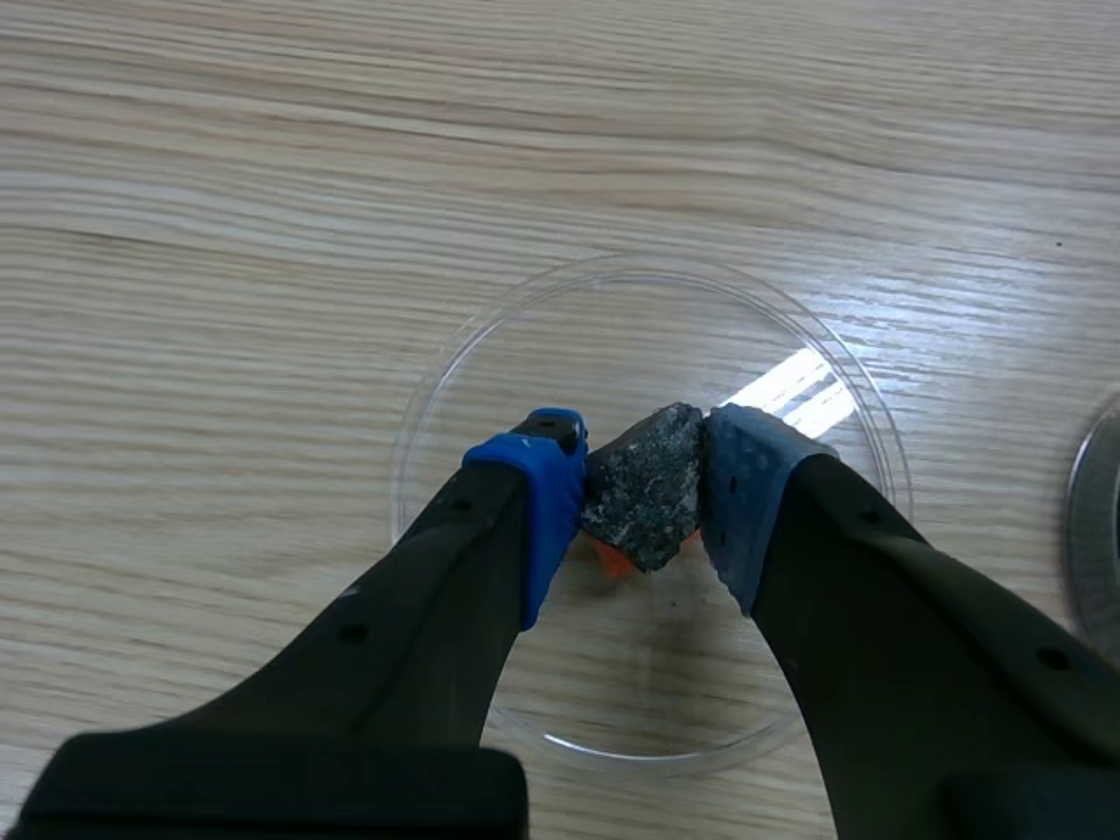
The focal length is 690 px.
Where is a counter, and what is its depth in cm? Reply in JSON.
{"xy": [212, 210], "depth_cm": 15.0}
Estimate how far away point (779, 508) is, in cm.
11.6
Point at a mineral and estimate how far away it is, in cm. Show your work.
Location: (643, 496)
Endpoints: (585, 486), (696, 492)
Size in pixels = sqrt((696 - 585)**2 + (492 - 486)**2) = 111 px
Physical size ~ 2.3 cm
Depth = focal length * physical size / size in pixels = 690 * 2.3 / 111 = 14.3 cm
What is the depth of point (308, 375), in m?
0.14
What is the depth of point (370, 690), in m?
0.07
